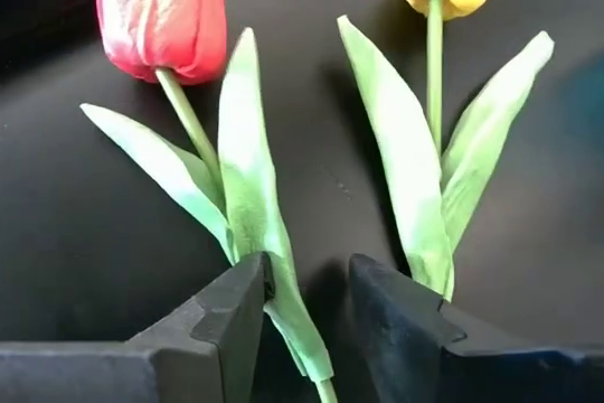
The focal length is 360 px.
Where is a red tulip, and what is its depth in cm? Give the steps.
Position in the image: (160, 33)
Edge pixels: (103, 41), (225, 41)
Span in pixels = 225 - 103 = 122 px
Real span ~ 3.1 cm
Distance = focal length * real span / span in pixels = 360 * 3.1 / 122 = 9.1 cm
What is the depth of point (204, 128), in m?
0.11
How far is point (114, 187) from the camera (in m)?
0.10
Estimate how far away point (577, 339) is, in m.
0.11
